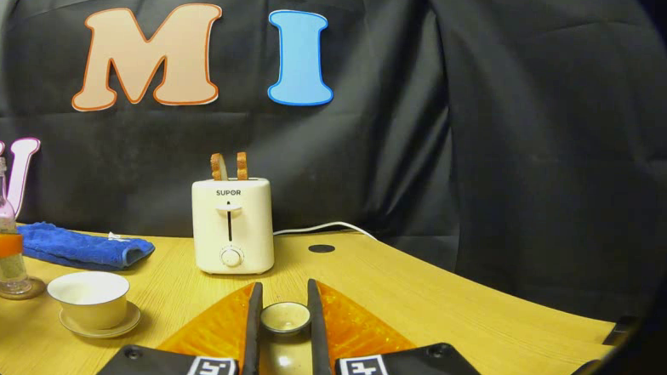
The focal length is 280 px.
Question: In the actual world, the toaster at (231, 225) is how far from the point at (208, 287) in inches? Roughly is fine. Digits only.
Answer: 5

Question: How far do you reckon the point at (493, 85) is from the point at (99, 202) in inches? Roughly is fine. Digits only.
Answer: 47

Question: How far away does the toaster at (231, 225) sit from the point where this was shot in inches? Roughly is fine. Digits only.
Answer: 16

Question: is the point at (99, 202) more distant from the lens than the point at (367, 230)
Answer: no

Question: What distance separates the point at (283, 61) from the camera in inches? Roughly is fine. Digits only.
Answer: 26

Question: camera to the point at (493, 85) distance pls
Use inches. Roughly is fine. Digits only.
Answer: 27

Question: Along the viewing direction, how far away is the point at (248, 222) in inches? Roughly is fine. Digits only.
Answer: 17

